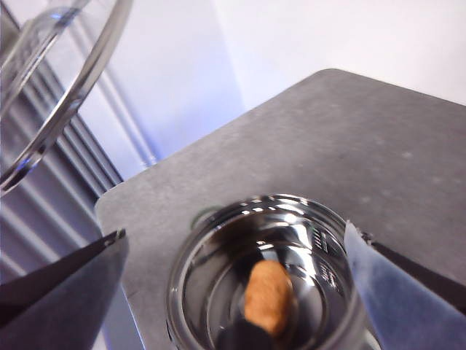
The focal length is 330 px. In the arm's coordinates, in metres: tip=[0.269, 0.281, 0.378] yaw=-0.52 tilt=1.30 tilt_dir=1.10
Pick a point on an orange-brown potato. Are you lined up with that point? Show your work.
Orange-brown potato: at (266, 294)
Where the gripper would land, going straight down: below the picture
Error right in the picture ≈ -0.014 m
Error up in the picture ≈ 0.134 m
Picture right, in the arm's axes = (cos(yaw), sin(yaw)) = (cos(-0.52), sin(-0.52)) = (0.868, -0.497)
Picture up, in the arm's axes = (-sin(yaw), cos(yaw)) = (0.497, 0.868)
Move = error right × picture right + error up × picture up = -0.014 × (0.868, -0.497) + 0.134 × (0.497, 0.868) = (0.054, 0.123) m
Target = tip + move = (0.269, 0.281) + (0.054, 0.123) = (0.323, 0.404) m
Length of the move = √(0.054² + 0.123²) = 0.134 m
Lined up (within 0.02 m)? 0.134 ≥ 0.02, so no
